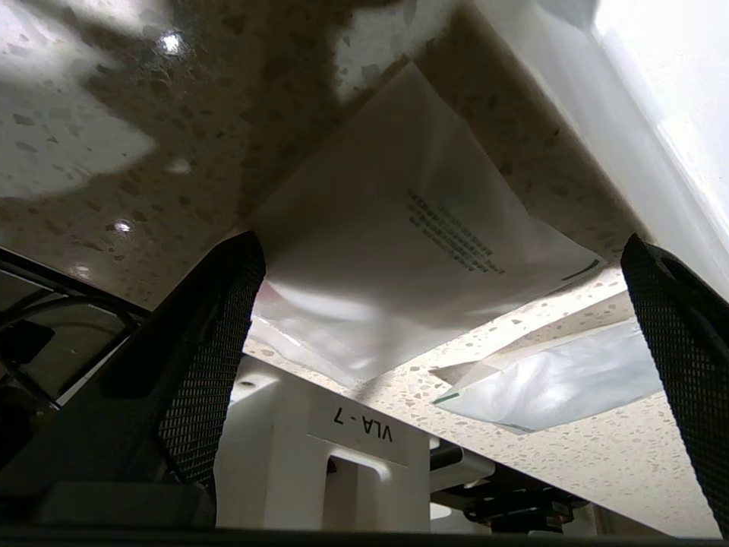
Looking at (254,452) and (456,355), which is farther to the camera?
(254,452)

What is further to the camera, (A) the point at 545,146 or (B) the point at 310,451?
(B) the point at 310,451

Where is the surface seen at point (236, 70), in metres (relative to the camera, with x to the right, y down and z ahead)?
(-0.023, -0.037, 0.093)

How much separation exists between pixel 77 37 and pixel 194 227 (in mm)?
47

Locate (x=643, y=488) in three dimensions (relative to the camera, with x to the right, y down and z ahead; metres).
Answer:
(0.171, 0.132, 0.289)

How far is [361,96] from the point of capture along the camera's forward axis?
9.5cm

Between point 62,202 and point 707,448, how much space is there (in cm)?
14.4

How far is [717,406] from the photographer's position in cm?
7.6

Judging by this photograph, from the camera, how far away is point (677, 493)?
0.296 m

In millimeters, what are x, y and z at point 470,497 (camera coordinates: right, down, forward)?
(125, 264, 573)

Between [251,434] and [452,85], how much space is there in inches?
11.73

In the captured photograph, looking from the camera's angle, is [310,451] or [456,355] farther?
[310,451]

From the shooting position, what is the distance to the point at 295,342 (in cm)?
15.9

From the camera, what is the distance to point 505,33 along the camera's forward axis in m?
0.086

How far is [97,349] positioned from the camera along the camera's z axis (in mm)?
315

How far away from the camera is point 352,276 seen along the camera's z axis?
122 mm

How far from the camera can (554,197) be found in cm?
11.2

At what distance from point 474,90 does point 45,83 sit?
80 millimetres

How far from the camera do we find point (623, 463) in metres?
0.253

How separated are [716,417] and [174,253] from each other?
0.126 metres

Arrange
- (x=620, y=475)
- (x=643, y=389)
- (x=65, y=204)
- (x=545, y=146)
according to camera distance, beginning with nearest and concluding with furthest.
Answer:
(x=545, y=146)
(x=65, y=204)
(x=643, y=389)
(x=620, y=475)

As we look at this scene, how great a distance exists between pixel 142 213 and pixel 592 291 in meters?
0.121

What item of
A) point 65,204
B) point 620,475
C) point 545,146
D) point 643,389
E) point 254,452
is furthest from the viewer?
point 254,452
